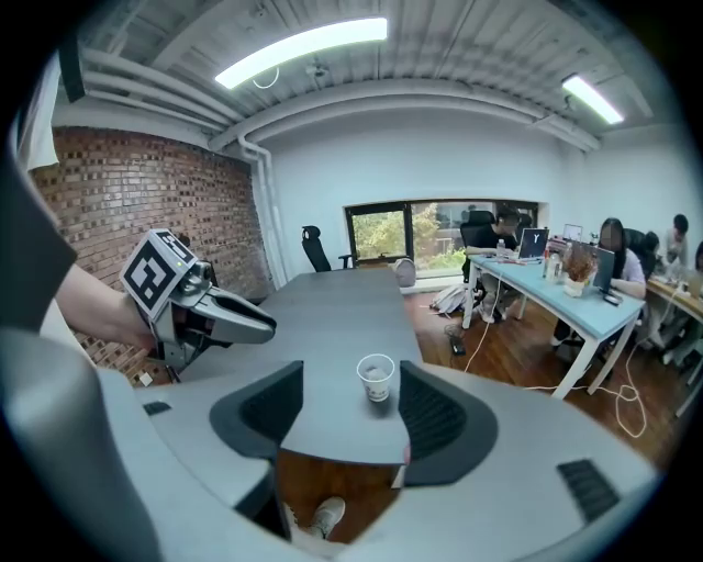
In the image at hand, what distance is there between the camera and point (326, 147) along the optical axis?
183.4 cm

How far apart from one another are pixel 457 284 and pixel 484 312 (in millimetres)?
523

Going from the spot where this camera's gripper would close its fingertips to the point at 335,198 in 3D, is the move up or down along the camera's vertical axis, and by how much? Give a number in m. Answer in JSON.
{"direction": "up", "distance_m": 1.124}

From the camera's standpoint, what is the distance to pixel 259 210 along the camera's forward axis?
219.1cm

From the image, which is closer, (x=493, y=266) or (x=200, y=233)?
(x=493, y=266)

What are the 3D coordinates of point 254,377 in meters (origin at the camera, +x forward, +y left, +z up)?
(0.068, 0.048, -0.048)

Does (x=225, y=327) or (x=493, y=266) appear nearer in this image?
(x=225, y=327)

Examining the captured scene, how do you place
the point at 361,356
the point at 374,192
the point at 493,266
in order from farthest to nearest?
1. the point at 374,192
2. the point at 493,266
3. the point at 361,356

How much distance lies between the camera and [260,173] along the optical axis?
1829mm

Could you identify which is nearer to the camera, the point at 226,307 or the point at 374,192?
the point at 226,307

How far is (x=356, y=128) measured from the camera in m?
1.721

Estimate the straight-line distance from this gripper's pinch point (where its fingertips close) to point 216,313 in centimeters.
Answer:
15.4

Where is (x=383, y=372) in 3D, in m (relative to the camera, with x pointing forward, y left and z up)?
(0.333, -0.069, -0.206)

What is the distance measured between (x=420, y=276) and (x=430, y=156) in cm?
173.7

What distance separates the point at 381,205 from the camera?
7.203 ft

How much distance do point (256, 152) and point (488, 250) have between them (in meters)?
2.899

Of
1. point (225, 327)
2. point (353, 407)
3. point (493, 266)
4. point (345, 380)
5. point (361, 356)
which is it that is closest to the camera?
point (225, 327)

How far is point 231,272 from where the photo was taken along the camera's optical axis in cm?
173.0

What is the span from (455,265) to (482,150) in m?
1.796

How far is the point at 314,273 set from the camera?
1340mm

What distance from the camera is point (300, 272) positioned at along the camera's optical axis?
2.435 m

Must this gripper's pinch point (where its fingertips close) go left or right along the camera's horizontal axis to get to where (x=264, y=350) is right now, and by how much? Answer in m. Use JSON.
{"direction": "left", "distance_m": 0.298}

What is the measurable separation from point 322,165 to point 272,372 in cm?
243.5

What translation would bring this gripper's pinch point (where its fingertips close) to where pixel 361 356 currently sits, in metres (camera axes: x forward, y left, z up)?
(0.347, -0.034, -0.170)

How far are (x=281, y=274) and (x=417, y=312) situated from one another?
189.0 cm

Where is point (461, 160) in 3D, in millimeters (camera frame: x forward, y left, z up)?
(1744, -1498, 1622)

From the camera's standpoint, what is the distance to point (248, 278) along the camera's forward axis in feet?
6.643
